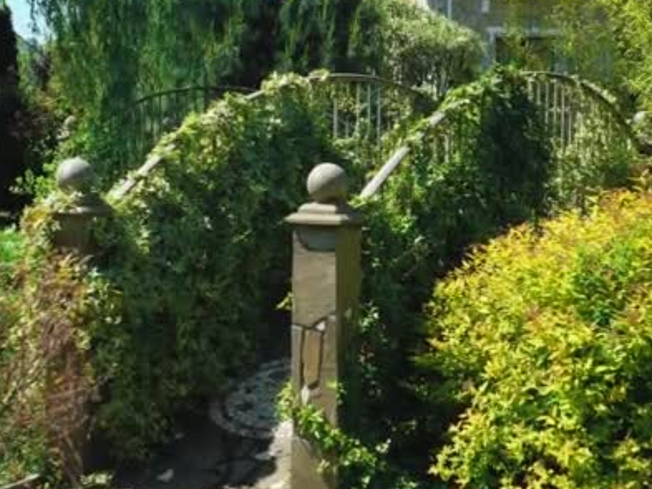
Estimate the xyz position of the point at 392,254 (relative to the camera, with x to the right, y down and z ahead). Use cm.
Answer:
(32, 5, 501)

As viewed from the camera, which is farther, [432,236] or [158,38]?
[158,38]

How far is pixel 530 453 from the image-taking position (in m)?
3.95

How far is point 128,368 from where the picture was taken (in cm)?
501

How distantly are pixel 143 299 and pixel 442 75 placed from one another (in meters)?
8.06

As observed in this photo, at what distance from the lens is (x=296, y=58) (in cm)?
1021

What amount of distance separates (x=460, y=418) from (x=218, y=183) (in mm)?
1985

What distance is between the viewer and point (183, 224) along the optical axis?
530 cm

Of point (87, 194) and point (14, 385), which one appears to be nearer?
point (14, 385)

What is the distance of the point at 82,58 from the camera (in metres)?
9.53

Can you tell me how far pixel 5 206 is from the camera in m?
14.5

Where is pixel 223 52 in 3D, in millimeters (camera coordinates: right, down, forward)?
(-922, -1727, 9452)

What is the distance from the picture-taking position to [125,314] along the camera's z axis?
500 centimetres

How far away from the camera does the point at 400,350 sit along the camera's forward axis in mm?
4726

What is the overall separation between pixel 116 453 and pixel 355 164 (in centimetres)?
240

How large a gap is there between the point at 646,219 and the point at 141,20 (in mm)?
6296

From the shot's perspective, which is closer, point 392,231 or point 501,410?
point 501,410

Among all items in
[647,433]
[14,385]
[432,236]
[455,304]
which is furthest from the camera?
[432,236]

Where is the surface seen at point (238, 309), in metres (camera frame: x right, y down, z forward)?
(-0.47, 0.35, 5.64)

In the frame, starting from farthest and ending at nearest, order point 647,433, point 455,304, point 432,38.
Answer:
point 432,38 → point 455,304 → point 647,433

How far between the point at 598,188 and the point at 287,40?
4.24 metres

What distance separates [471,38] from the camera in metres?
12.7

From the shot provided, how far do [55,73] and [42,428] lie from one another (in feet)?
24.8
